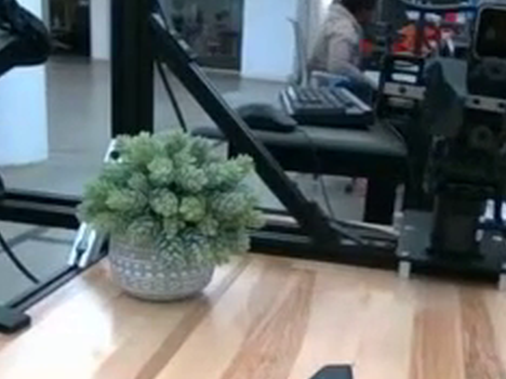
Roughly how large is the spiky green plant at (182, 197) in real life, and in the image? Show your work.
Physical span ≈ 13.0 cm
Opposite edges: (109, 164), (250, 229)
Apparent span = √((250 - 109)² + (229 - 164)²) = 155 px
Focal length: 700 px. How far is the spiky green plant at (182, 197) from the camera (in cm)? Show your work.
Depth = focal length × physical span / apparent span = 700 × 13.0 / 155 = 58.7 cm
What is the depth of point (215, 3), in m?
4.380
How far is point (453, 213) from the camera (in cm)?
75.1
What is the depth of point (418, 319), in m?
0.647
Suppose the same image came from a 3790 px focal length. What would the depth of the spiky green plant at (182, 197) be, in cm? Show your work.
Depth = focal length × physical span / apparent span = 3790 × 13.0 / 155 = 317.9 cm
